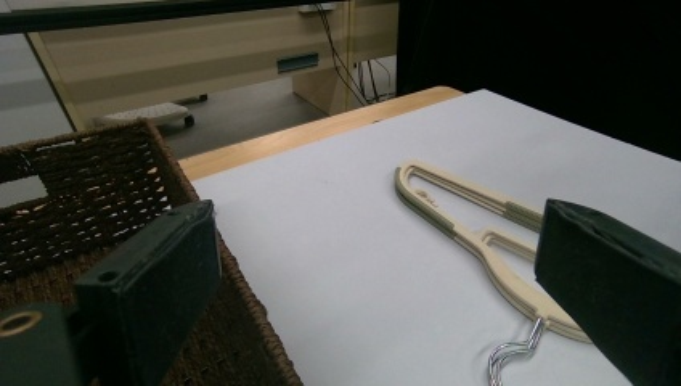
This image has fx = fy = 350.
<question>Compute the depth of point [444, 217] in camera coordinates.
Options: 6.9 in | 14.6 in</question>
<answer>14.6 in</answer>
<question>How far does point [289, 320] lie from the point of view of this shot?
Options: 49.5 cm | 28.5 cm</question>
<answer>28.5 cm</answer>
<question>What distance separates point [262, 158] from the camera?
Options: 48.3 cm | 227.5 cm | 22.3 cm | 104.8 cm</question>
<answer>48.3 cm</answer>
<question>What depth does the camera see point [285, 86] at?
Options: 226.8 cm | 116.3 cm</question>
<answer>226.8 cm</answer>
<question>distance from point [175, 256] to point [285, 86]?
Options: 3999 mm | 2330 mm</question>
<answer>2330 mm</answer>
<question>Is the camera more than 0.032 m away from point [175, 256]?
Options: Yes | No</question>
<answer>Yes</answer>
